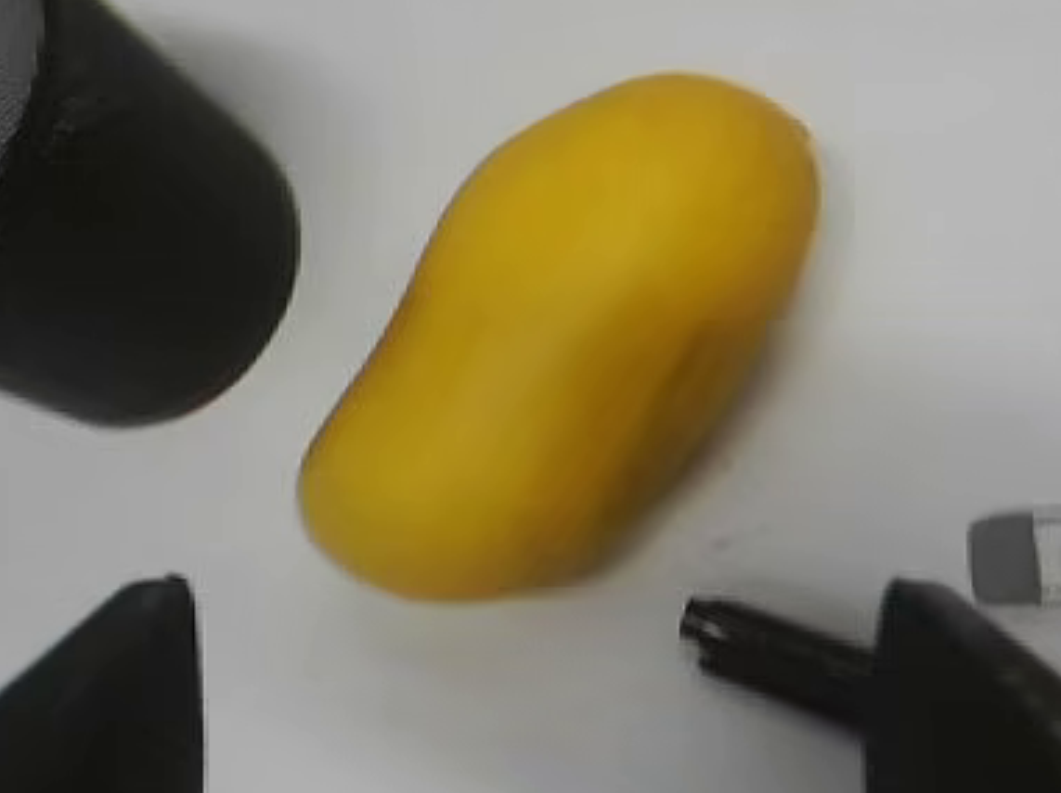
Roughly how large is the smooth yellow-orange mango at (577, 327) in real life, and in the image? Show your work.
True size ≈ 10.7 cm
Opposite edges: (422, 597), (719, 80)
Apparent size = √((719 - 422)² + (597 - 80)²) = 596 px
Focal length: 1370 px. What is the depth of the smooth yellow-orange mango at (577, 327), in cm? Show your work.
Depth = focal length · true size / apparent size = 1370 · 10.7 / 596 = 24.6 cm
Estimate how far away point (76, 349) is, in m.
0.266
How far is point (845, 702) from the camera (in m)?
0.240
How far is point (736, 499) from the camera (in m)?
0.264
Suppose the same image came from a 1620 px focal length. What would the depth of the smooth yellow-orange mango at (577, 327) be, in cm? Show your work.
Depth = focal length · true size / apparent size = 1620 · 10.7 / 596 = 29.1 cm
